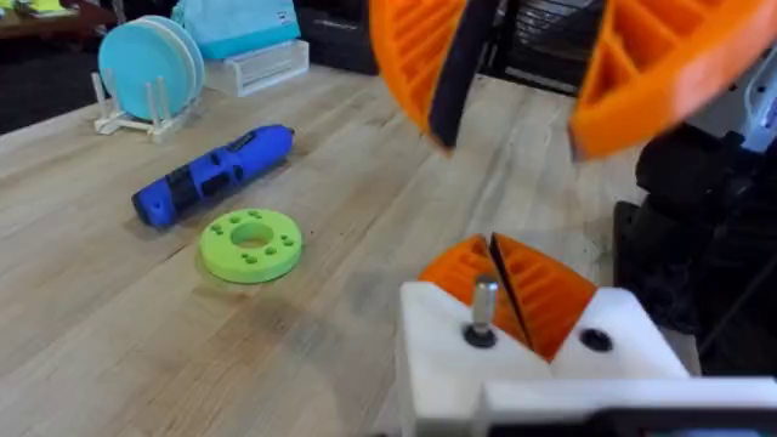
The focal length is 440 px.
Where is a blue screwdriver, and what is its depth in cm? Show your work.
Position in the image: (213, 176)
Opposite edges: (205, 154), (226, 193)
Apparent size = √((226 − 205)² + (193 − 154)²) = 44 px
Physical size ≈ 4.6 cm
Depth = focal length × physical size / apparent size = 440 × 4.6 / 44 = 46.0 cm
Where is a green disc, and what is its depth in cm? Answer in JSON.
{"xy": [249, 243], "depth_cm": 41.4}
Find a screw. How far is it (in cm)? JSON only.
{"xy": [483, 304], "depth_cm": 14.0}
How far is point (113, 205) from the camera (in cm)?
44.5
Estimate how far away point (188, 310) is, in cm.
35.1
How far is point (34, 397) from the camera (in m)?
0.282
